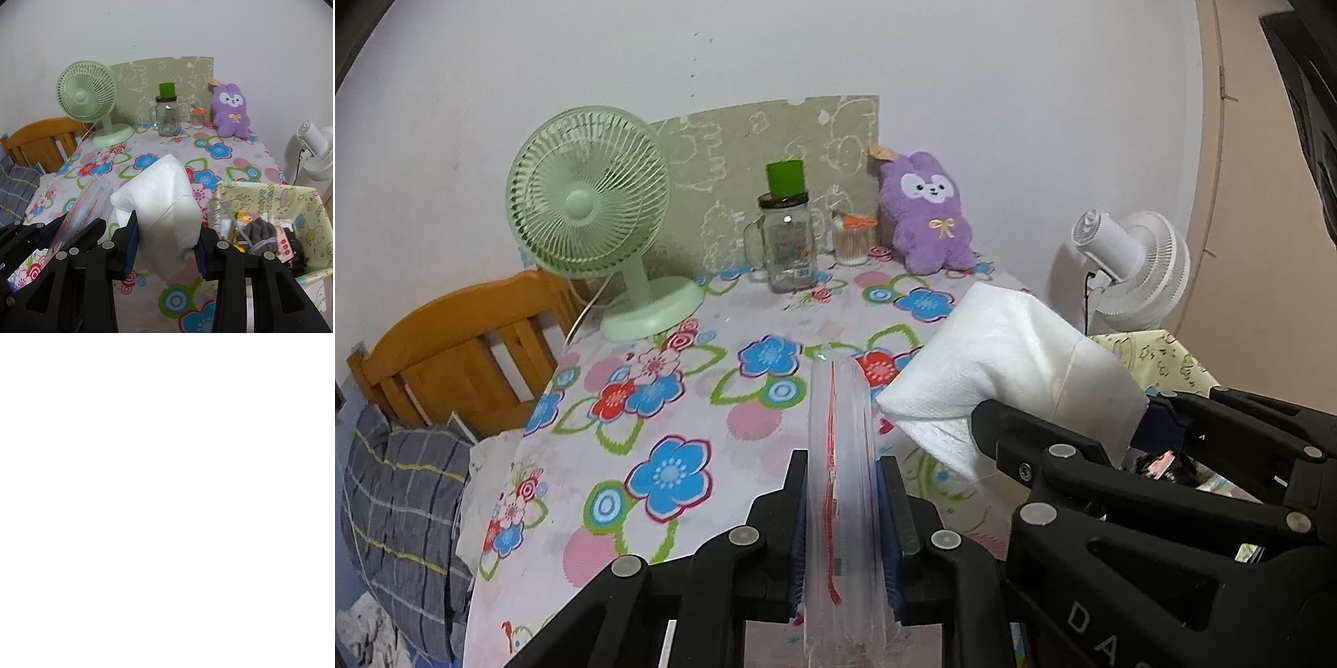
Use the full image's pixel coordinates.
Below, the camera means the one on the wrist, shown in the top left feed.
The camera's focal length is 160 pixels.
- Any idea how far the surface at (90, 84) is from the folded white cloth at (163, 202)?
A) 0.89 m
B) 0.43 m
- B)
- How far back from the folded white cloth at (163, 202) is the surface at (147, 279) along the optical axis?
A) 0.09 m
B) 0.20 m
- A)
- Is the surface at (142, 139) farther from the camera than the surface at (135, 168), or is it the other way around?
A) the surface at (135, 168)
B) the surface at (142, 139)
- B)
- How much depth separates the surface at (90, 84) from the surface at (176, 119)?
A) 0.06 m
B) 0.04 m
C) 0.15 m
D) 0.09 m
- C)
